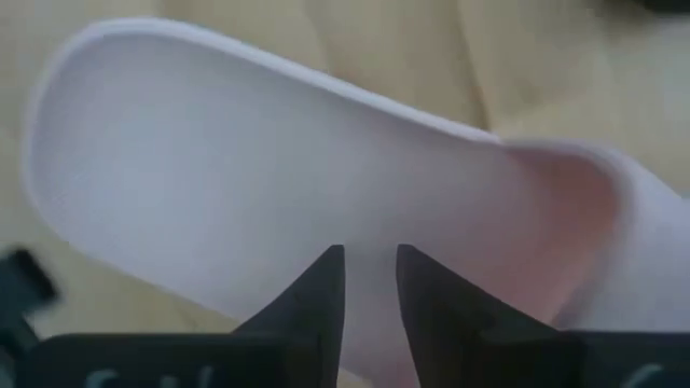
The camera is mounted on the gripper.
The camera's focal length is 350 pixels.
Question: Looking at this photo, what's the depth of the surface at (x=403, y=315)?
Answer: Around 0.096m

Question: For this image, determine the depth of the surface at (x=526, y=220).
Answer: Around 0.123m

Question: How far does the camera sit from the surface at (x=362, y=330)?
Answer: Around 0.135m

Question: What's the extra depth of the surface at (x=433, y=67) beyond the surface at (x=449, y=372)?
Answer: Around 0.053m

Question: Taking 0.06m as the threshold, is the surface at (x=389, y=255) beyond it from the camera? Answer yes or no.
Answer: Yes

